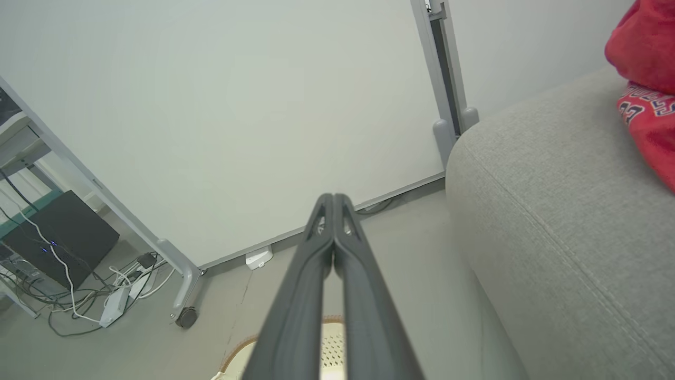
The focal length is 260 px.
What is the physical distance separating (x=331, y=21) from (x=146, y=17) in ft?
1.317

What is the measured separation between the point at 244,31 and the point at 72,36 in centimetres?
39.6

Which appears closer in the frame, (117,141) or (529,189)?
(529,189)

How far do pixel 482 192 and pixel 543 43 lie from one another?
53.6 centimetres

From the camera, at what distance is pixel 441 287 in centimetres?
58.3

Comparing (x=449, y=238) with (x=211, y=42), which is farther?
(x=449, y=238)

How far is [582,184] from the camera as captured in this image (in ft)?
0.736

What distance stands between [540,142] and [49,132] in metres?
1.073

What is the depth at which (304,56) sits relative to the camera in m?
0.590

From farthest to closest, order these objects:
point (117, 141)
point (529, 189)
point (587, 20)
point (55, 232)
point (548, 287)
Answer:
point (55, 232) → point (117, 141) → point (587, 20) → point (529, 189) → point (548, 287)

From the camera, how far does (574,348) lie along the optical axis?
186mm

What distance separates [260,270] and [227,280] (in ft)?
0.483

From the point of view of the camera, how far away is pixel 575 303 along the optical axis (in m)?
0.189

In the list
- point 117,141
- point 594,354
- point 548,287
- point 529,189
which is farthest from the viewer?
point 117,141

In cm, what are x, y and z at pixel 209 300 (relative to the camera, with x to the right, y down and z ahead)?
(-43.8, 38.7, 89.1)

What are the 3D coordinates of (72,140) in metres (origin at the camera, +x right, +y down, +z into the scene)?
(-0.716, -0.132, 0.670)

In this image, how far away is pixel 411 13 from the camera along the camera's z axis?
552 millimetres

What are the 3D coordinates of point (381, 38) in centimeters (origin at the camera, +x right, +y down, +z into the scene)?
(10.4, -34.0, 57.6)

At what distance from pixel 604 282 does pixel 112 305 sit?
5.165 feet

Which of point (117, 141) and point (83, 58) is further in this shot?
point (117, 141)

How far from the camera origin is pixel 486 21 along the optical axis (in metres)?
0.561

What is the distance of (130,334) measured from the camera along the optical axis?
0.924m

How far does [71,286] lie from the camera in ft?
4.312
